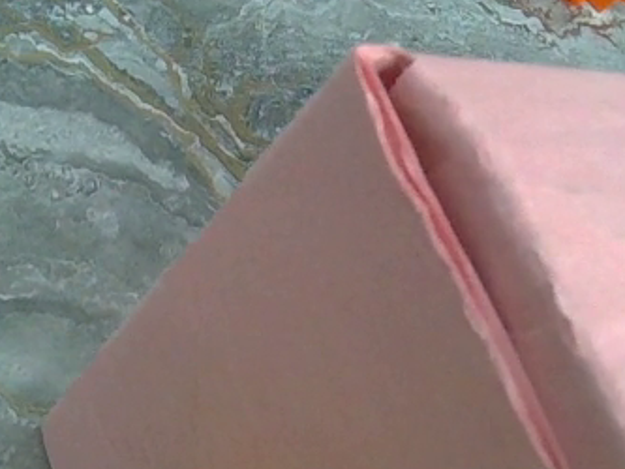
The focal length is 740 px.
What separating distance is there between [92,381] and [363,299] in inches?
2.33

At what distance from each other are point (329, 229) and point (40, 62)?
0.369 ft

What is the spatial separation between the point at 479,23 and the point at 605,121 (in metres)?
0.184

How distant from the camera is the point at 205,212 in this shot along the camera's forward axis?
0.526 ft

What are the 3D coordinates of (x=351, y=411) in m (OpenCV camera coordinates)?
(0.003, 0.016, 0.065)

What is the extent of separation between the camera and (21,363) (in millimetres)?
128

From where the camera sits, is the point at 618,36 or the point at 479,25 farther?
the point at 618,36

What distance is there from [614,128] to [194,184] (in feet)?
0.348

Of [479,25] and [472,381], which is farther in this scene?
[479,25]

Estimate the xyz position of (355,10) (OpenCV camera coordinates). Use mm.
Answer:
(12, -64, 214)

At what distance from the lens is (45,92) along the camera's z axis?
0.498 feet

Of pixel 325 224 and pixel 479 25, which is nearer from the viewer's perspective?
pixel 325 224

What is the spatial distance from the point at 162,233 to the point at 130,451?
0.062 metres

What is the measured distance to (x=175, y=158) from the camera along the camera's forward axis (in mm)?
162

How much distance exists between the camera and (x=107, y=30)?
166 mm

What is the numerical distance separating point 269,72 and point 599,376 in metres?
0.148

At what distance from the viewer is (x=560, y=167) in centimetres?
6.2

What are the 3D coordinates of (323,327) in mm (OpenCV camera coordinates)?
(1, 8, 67)

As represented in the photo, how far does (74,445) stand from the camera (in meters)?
0.114

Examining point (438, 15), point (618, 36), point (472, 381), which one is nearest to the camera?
point (472, 381)

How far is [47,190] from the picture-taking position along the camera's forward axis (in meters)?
0.143

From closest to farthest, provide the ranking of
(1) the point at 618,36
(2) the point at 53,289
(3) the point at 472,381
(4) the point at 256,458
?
(3) the point at 472,381, (4) the point at 256,458, (2) the point at 53,289, (1) the point at 618,36

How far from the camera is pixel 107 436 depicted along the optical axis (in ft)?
0.341
